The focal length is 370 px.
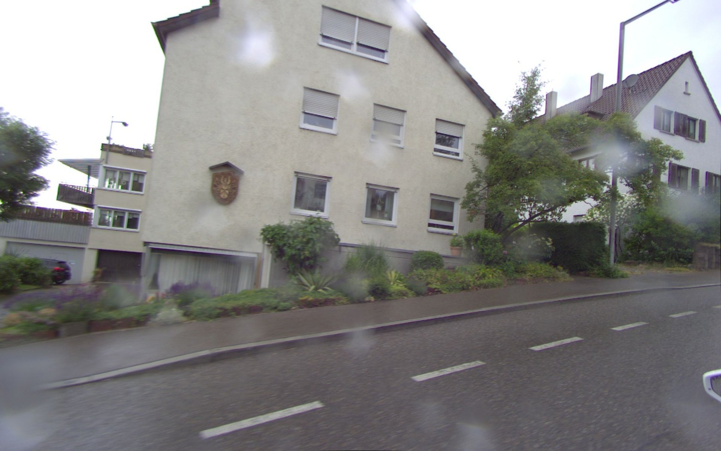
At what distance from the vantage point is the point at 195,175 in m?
10.6

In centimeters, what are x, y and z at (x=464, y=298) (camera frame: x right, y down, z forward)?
(230, 153, 843)

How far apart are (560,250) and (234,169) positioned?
35.4 ft

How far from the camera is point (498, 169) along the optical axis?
414 inches

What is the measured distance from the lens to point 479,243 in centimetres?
954

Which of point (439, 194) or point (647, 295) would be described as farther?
point (439, 194)

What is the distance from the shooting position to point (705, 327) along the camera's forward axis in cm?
570

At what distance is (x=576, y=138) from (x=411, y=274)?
244 inches

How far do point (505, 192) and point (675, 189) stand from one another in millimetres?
16161

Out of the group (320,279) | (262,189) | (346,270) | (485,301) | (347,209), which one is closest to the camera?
(320,279)

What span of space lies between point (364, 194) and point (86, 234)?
72.8ft

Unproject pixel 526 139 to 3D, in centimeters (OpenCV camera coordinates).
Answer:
(444, -232, 1009)

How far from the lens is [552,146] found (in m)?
10.0

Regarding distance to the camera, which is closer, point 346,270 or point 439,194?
point 346,270

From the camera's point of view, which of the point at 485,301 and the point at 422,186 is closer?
the point at 485,301

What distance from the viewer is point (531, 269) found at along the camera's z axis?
33.4 feet

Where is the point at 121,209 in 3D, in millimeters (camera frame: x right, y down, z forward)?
(-16843, -1234, 25754)

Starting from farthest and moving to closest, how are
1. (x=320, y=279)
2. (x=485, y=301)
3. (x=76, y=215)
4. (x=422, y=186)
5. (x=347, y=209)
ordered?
1. (x=76, y=215)
2. (x=422, y=186)
3. (x=347, y=209)
4. (x=485, y=301)
5. (x=320, y=279)

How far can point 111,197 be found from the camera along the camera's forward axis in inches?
996

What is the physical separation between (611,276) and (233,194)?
11512 mm

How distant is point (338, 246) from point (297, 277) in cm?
142

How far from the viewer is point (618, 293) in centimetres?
845

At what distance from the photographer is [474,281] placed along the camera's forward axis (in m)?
8.70
